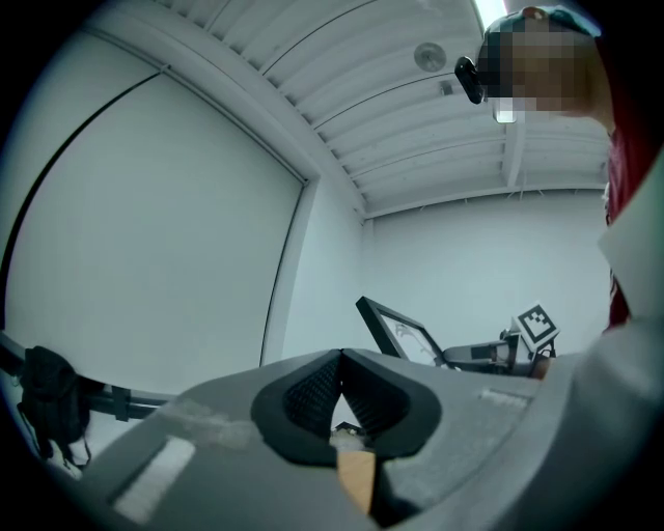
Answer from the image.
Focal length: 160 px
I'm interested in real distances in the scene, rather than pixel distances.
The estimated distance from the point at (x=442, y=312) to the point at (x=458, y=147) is 1.70 m.
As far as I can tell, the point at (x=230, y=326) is 0.83 m from the camera.
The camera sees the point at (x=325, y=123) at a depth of 1.21 m.
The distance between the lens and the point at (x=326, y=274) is 1.36 m.
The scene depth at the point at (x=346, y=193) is 1.81 m.
